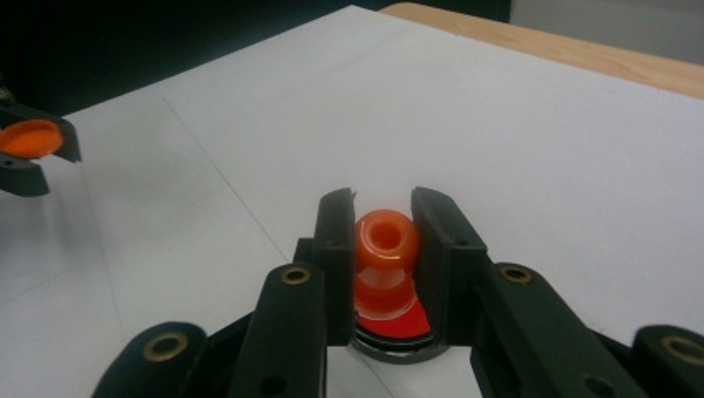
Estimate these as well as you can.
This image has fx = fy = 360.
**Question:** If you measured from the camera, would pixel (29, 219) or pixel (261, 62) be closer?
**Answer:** Pixel (29, 219).

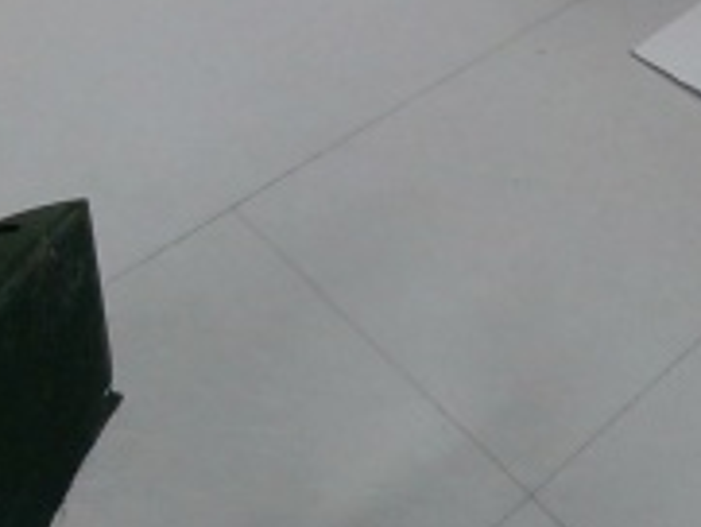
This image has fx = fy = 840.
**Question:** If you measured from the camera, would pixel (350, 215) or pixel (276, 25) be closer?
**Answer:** Pixel (350, 215).

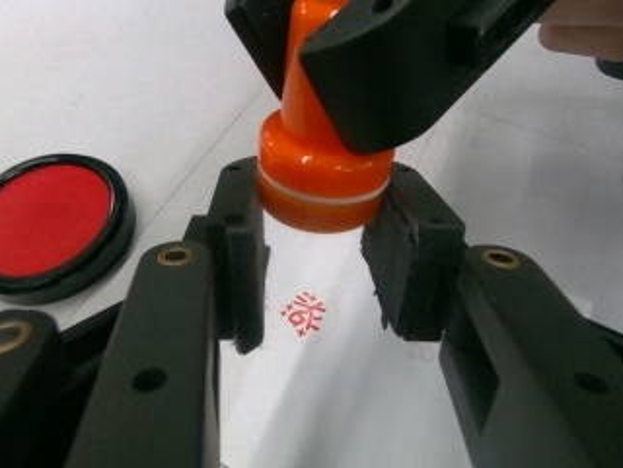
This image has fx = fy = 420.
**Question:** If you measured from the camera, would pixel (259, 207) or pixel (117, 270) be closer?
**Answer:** Pixel (259, 207).

